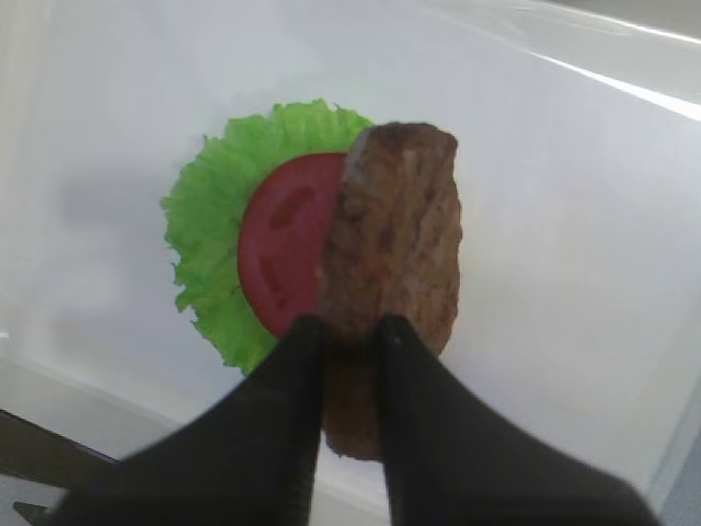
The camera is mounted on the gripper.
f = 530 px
Query: Camera distance of the flat brown meat patty near (x=393, y=230) (centimetres)?
Result: roughly 11.4 centimeters
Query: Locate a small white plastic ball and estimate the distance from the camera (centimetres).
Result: I'd need a view that shows the small white plastic ball, and this one doesn't.
Query: Does the spot at pixel (x=555, y=375) lie beyond 10 centimeters of the camera? Answer yes or no.
Result: yes
